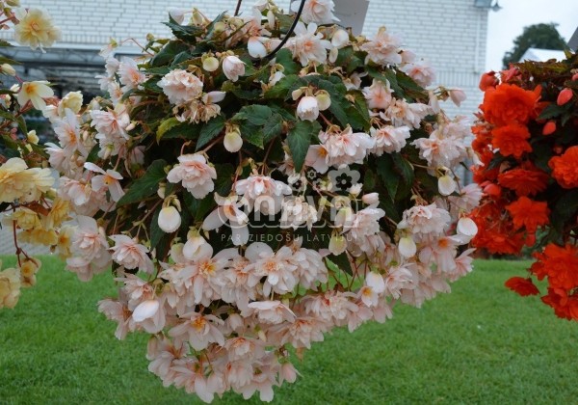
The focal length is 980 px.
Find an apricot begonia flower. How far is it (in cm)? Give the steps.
Location: (35, 94)
Endpoints: (16, 96), (53, 92)
Size in the image = sqrt((53 - 16)^2 + (96 - 92)^2) = 37 px
True size: about 5.6 cm
Depth = focal length * true size / size in the image = 980 * 5.6 / 37 = 148.3 cm
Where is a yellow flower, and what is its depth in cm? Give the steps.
Location: (36, 29)
Endpoints: (16, 16), (59, 39)
Size in the image = sqrt((59 - 16)^2 + (39 - 16)^2) = 49 px
True size: about 7.3 cm
Depth = focal length * true size / size in the image = 980 * 7.3 / 49 = 146.0 cm
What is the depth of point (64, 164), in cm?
140.3
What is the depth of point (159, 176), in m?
1.268
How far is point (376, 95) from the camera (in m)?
1.323
